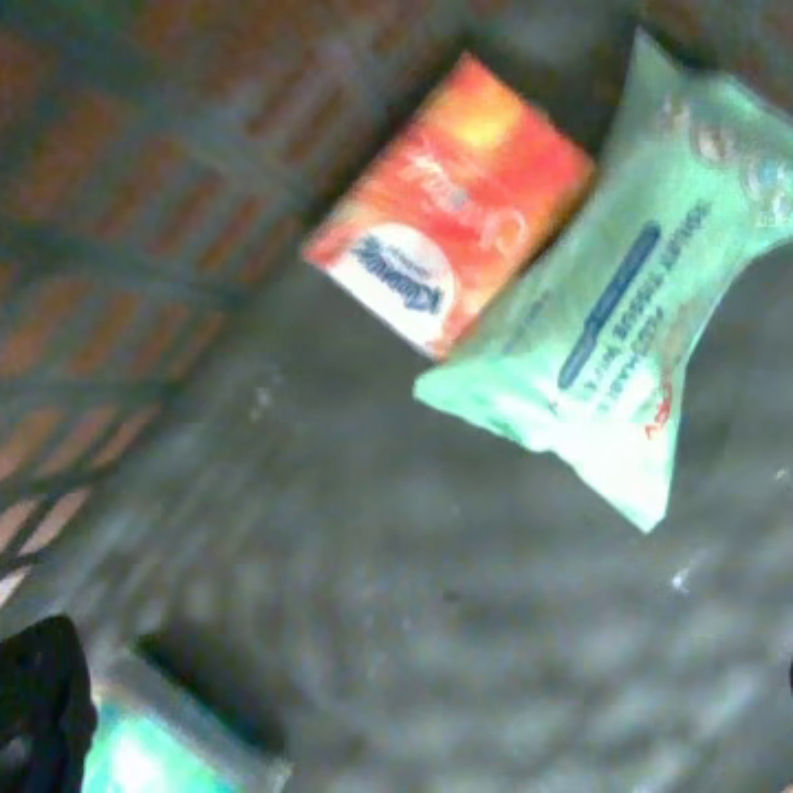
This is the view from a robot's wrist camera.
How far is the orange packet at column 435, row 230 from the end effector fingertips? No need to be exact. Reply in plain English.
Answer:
Straight-line range from the fingertips to the orange packet at column 435, row 230: 14 cm.
